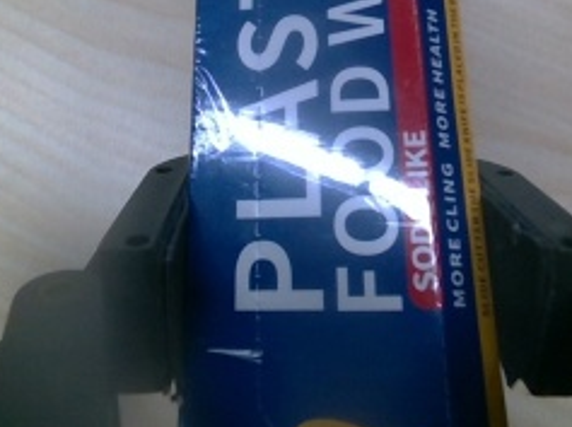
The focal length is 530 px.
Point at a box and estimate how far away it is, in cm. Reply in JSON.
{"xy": [341, 358], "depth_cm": 6.4}
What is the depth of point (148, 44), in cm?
14.8
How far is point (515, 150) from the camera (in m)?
0.14
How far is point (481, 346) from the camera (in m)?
0.07
